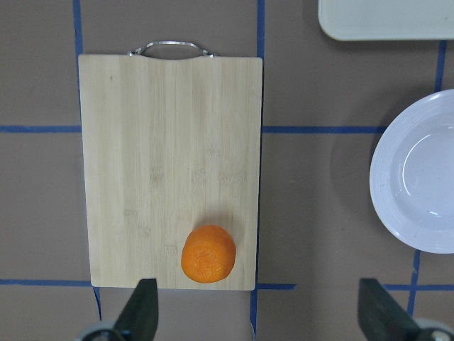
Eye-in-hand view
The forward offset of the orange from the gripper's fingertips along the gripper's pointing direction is 24.8 cm.
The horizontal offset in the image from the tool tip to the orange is 3.7 cm left.
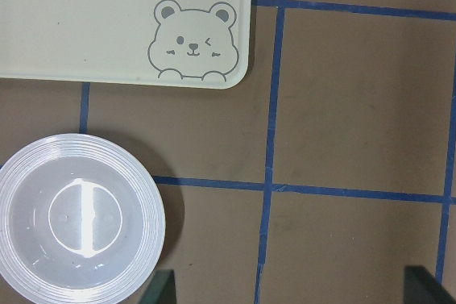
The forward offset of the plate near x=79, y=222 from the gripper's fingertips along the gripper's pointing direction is 32.1 cm.
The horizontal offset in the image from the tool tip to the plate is 24.9 cm left.
